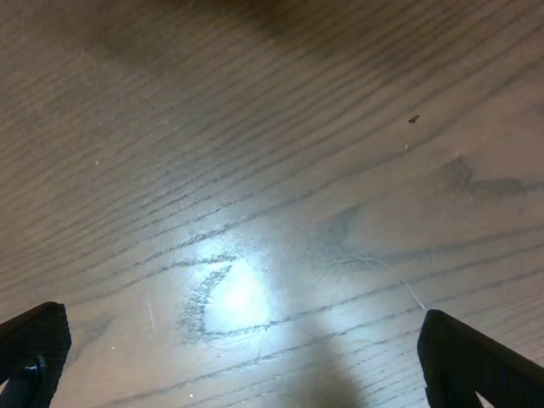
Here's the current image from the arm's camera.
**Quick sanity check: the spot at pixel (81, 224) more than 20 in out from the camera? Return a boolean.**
False

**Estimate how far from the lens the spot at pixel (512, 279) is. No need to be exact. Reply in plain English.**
Estimated at 9 in.

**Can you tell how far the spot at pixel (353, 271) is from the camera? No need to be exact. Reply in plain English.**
It's 8 in away.

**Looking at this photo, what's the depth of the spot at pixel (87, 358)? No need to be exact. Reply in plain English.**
9 in, roughly.

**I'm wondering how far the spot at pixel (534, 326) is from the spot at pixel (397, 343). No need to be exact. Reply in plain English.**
My estimate is 3 in.

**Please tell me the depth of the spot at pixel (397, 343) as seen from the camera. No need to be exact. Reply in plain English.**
Approximately 9 in.

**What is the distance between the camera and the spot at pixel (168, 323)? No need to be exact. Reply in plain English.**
About 9 in from the camera.

